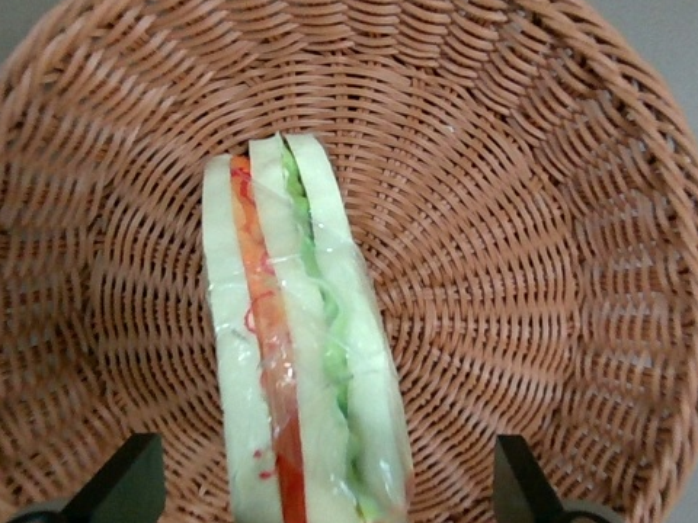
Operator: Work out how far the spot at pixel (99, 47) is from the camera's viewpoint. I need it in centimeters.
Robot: about 20.1 centimeters
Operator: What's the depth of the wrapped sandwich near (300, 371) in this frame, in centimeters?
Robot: about 15.9 centimeters
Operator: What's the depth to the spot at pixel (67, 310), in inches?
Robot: about 9.6 inches
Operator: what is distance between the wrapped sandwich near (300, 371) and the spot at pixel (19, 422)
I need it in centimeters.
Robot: about 13.7 centimeters
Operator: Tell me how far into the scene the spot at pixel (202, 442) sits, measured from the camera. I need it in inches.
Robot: about 10.0 inches
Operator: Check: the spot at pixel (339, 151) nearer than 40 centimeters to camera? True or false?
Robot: true
